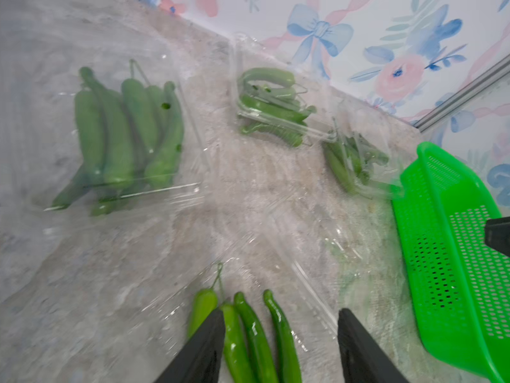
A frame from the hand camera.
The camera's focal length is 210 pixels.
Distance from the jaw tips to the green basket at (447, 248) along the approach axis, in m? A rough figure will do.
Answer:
0.18 meters
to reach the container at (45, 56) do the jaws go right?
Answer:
No
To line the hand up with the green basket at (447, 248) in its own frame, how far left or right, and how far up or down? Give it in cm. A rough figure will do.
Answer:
Right 24 centimeters / down 11 centimeters
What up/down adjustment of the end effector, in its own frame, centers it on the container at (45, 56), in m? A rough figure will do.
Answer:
Up 0.11 meters
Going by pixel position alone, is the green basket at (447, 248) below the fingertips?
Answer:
No
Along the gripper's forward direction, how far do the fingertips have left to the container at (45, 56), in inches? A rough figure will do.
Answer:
8 inches
